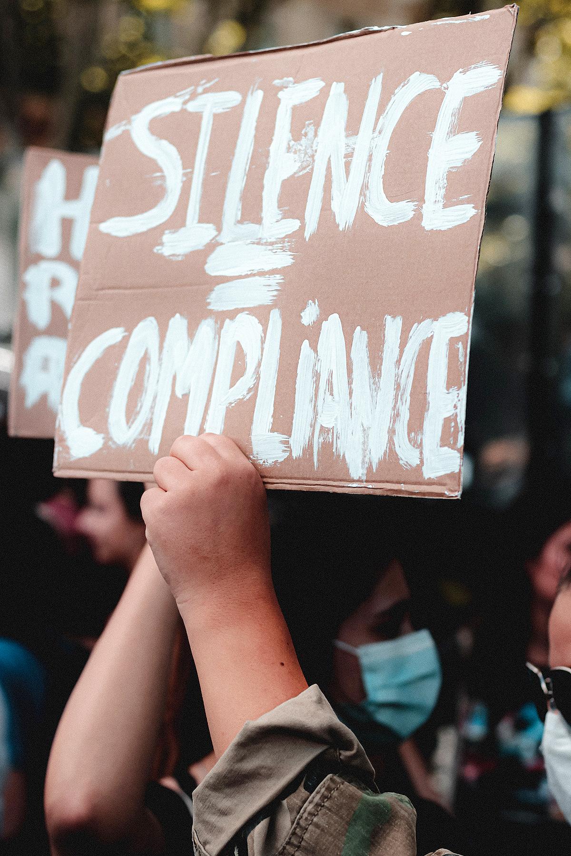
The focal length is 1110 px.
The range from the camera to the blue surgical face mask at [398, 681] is fifty-two inches.
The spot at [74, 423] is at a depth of forty-three inches.
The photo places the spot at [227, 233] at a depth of forty-two inches.
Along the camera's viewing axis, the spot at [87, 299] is forty-four inches out.
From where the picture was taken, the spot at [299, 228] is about forty-one inches away.
